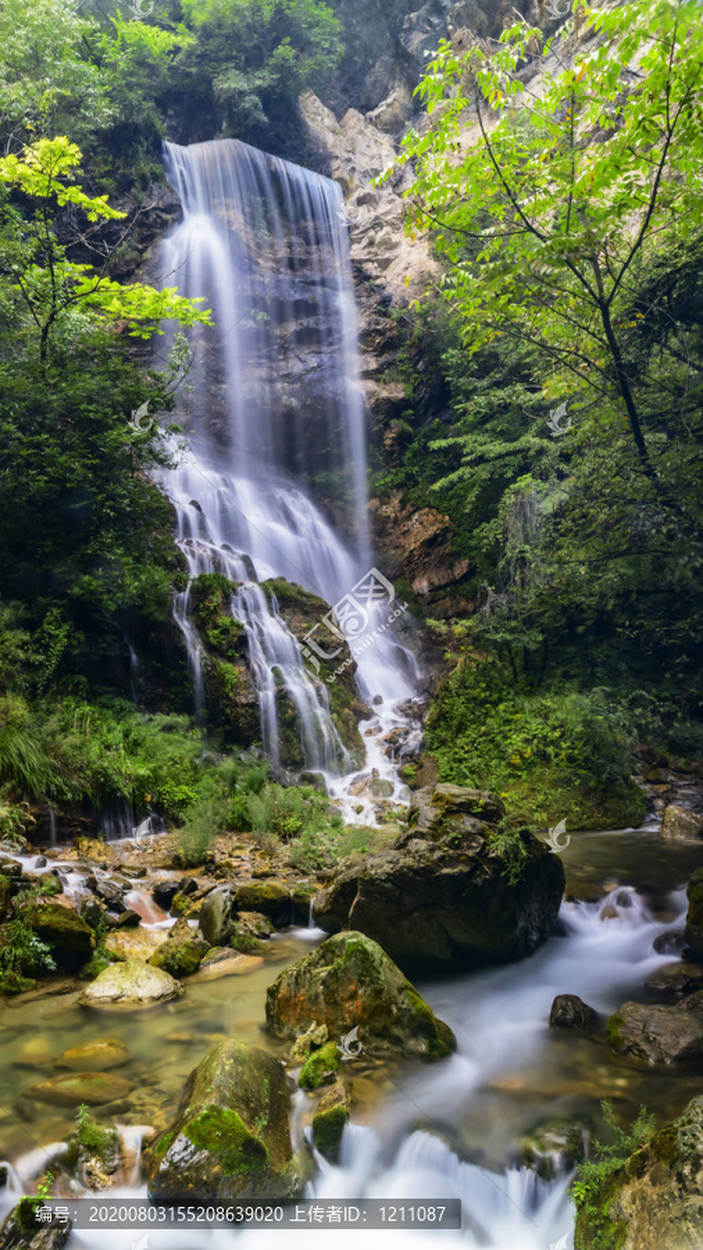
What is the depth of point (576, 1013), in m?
4.363
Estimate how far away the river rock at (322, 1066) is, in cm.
357.8
